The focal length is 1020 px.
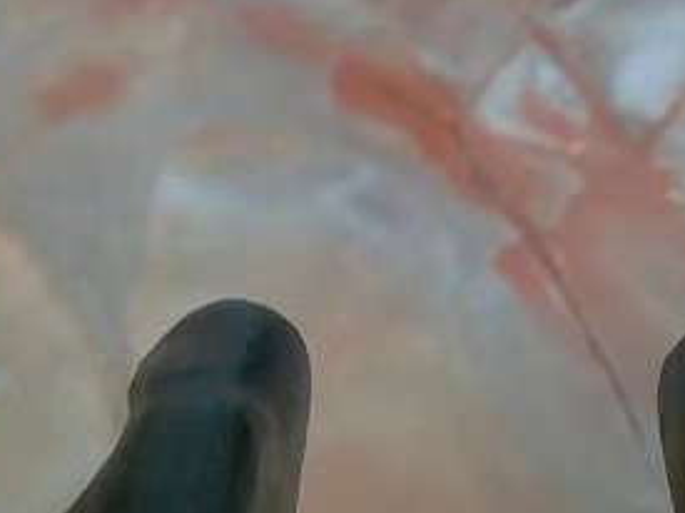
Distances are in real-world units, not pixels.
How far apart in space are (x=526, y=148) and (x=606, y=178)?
0.82 inches

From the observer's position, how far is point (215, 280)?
0.677 ft

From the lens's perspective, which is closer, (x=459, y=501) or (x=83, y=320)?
(x=459, y=501)

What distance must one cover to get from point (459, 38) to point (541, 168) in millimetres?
57

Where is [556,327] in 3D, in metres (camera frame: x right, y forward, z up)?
(0.044, 0.203, -0.015)

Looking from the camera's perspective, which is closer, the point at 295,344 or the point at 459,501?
the point at 295,344

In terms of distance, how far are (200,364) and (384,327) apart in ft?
0.368

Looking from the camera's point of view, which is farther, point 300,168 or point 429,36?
point 429,36

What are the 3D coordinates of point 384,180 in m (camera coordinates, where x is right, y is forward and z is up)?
(0.010, 0.232, 0.017)

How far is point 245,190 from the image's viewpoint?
0.742ft

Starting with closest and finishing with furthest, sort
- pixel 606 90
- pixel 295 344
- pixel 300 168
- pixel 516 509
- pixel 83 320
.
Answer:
pixel 295 344 → pixel 516 509 → pixel 83 320 → pixel 300 168 → pixel 606 90

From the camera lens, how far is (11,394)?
0.184 metres

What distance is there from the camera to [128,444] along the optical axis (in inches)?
3.02

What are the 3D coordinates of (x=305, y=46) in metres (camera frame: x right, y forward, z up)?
(-0.010, 0.269, 0.055)

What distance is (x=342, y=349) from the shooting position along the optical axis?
0.195 metres

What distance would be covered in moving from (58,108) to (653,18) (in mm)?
171

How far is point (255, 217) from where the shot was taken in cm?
22.0

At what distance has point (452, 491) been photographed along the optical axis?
17.3 centimetres

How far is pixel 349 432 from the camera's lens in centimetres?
18.1

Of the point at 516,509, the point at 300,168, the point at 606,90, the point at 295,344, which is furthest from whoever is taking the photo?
the point at 606,90

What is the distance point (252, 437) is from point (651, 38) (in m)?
0.241

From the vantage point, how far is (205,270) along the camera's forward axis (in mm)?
208

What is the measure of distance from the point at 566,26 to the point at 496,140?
0.200ft
